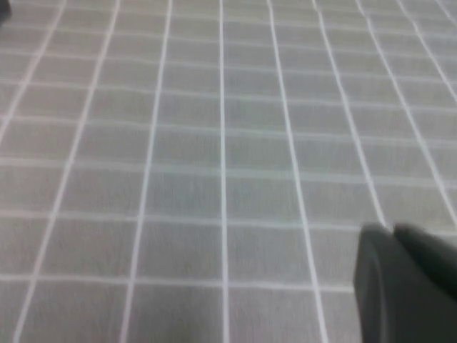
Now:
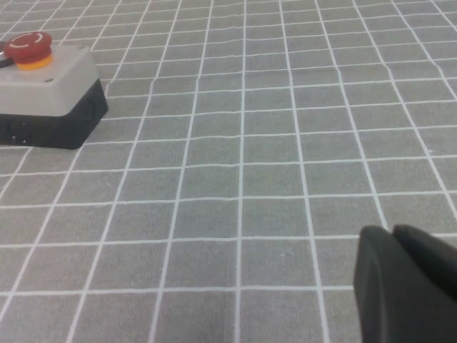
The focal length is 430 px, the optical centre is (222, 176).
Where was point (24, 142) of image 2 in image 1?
out of view
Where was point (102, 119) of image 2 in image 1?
[6, 25]
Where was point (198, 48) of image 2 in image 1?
out of view
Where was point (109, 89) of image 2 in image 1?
out of view
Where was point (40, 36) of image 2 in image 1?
out of view
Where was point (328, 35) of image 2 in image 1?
out of view
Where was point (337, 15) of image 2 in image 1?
out of view
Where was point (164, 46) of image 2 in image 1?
out of view
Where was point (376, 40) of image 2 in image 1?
out of view
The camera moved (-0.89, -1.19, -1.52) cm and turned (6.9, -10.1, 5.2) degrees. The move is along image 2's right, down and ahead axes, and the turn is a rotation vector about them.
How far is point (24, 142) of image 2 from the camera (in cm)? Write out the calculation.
Match in image 1: out of view, so can't triangulate
Depth by eye ≈ 39.4 cm
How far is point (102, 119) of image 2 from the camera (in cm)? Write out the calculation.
Match in image 1: (6, 25)
Lens distortion: small
Without the rotation = (6, 25) rotated by (-6.9, 10.1, -5.2) degrees = (90, 104)
Parallax in y = 104 - 119 = -15 px
Pixels from centre = 104 - 176 = -72 px
Depth = (focal length × move down - pixels from centre × move ahead) / parallax = (430 × (-1.19) - (-72) × (-1.52)) / (-15) = (-511.7 - 109.44) / (-15) = -621.14 / (-15) = 41.4 cm
